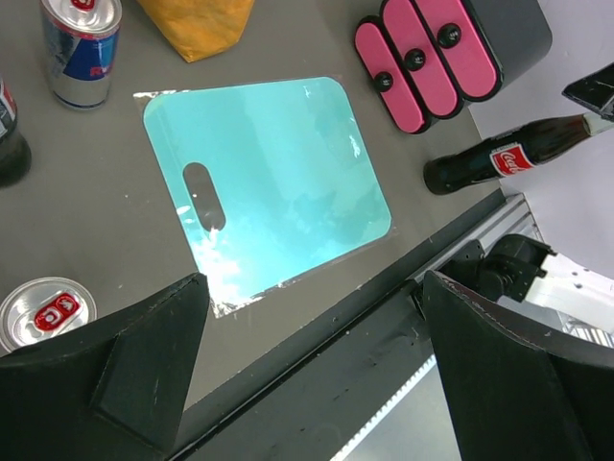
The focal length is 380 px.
Quick one: how much further out is the Red Bull can near (82,48) than point (147,344)?
Roughly 19.0 centimeters farther from the camera.
which is nearer, point (261,305) or point (413,124)
I'd say point (261,305).
Out of point (287,122) and point (148,353), which is closer in?
Point (148,353), it seems.
Not the pixel distance, the real one: how far is the Red Bull can near (82,48) from point (436,233)?
Estimated: 54.5 centimeters.
Looking at this photo, what's the depth of point (427,126)?
Approximately 58.9 centimeters.
depth from camera for point (436,233)
I'd estimate 63.8 centimeters.
